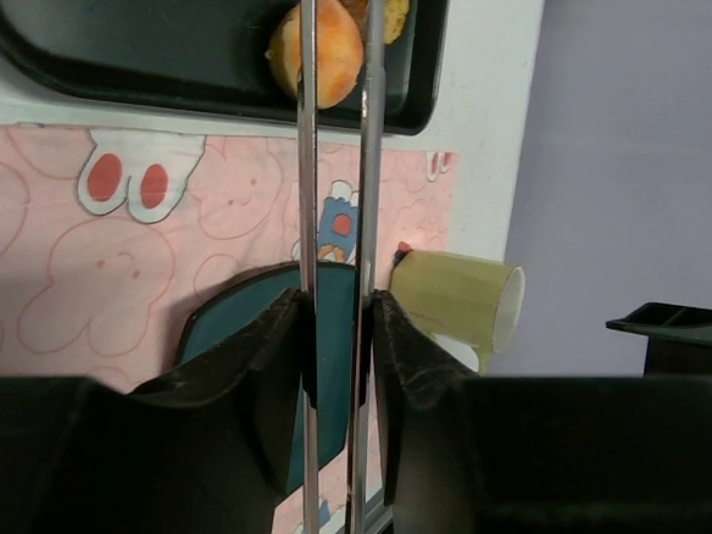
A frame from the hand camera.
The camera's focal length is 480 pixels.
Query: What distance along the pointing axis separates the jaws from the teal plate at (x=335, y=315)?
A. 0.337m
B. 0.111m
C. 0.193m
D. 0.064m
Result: B
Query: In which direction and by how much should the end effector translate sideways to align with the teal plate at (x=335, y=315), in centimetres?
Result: left: 1.0cm
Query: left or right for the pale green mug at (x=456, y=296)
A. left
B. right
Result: B
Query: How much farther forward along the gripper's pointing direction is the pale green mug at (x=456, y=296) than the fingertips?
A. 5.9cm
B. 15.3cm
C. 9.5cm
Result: B
